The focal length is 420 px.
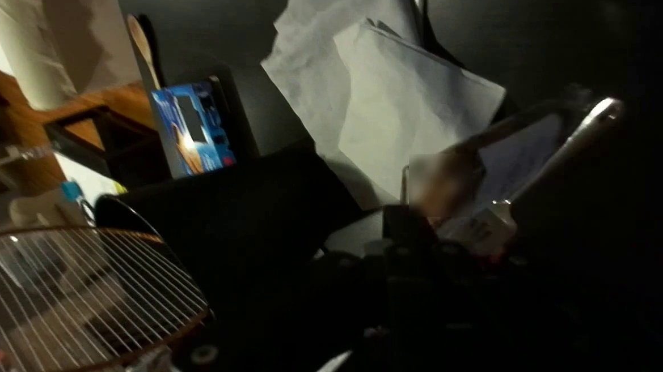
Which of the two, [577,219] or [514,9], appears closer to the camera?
[514,9]

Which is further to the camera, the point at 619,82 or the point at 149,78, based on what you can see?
the point at 149,78

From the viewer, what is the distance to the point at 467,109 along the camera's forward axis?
0.421m

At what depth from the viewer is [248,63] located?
2.142 ft

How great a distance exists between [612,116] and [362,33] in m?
0.260

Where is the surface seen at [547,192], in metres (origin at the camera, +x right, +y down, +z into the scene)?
(0.227, 0.006, 0.439)

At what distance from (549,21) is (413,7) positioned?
13.5 centimetres

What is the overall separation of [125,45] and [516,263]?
1.382m

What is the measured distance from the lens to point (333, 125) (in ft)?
1.884

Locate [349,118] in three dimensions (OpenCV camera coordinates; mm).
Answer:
(22, -86, 526)

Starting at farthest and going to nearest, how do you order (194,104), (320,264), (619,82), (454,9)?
(194,104) → (454,9) → (619,82) → (320,264)

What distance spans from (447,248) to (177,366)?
0.084m

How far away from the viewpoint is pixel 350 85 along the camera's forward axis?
1.717 ft

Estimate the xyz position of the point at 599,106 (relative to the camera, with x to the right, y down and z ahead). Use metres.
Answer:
(0.238, -0.071, 0.371)

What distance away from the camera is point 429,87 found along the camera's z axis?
431 mm

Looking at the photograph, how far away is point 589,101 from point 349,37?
0.258 meters

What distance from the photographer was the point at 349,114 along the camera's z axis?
52.1 centimetres

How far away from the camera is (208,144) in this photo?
0.796 m

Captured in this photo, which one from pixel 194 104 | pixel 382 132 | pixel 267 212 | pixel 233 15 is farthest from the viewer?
pixel 194 104

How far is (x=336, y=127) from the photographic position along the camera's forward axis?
57.1cm

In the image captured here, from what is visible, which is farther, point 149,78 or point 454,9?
point 149,78

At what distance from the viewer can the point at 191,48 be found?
73.2 cm

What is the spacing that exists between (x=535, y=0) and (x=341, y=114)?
0.262 metres
